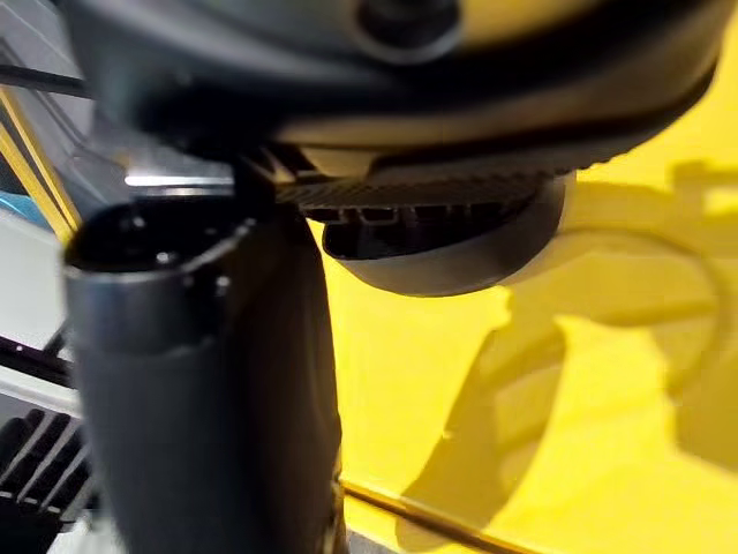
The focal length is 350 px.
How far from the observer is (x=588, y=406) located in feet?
0.394

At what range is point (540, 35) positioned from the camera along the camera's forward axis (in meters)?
0.042

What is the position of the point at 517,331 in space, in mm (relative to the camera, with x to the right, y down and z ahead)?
(56, 19, 142)

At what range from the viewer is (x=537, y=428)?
12.5 centimetres

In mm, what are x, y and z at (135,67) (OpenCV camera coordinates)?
(-31, -28, 44)

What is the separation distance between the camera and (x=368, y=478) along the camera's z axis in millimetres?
147

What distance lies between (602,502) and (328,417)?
0.103 metres

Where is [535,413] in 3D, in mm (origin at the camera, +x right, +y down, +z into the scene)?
(57, 47, 127)

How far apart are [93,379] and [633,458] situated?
0.140 metres

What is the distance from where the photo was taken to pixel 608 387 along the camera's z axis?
11.9 centimetres

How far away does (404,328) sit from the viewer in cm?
17.1

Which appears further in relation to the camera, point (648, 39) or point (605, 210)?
point (605, 210)

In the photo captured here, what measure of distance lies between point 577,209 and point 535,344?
6.3cm

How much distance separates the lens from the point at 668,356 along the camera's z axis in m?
0.114

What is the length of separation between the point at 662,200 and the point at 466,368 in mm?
100

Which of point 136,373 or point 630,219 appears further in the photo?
point 630,219

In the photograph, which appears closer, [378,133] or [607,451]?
[378,133]

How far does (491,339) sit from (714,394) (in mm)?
69

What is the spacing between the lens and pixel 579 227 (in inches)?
5.78

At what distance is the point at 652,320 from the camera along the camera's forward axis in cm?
12.0

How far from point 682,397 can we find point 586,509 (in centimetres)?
4.7
